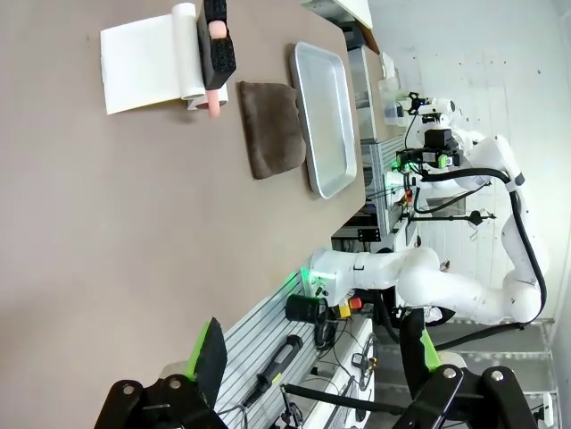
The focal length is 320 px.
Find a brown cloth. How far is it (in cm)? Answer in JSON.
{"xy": [274, 138], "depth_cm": 57.0}
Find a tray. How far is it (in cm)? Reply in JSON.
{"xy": [318, 71], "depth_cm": 76.5}
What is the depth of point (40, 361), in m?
0.229
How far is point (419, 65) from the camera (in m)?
3.280
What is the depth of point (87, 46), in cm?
27.0
